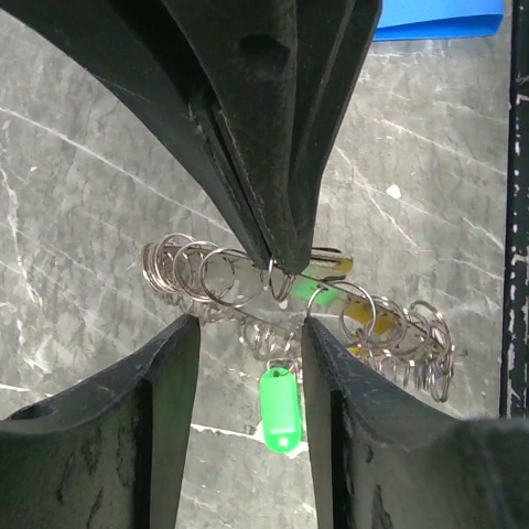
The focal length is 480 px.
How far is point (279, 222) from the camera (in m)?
0.119
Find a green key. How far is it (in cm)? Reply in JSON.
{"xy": [280, 410], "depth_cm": 27.4}
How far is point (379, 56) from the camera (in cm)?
36.2
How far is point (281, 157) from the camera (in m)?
0.099
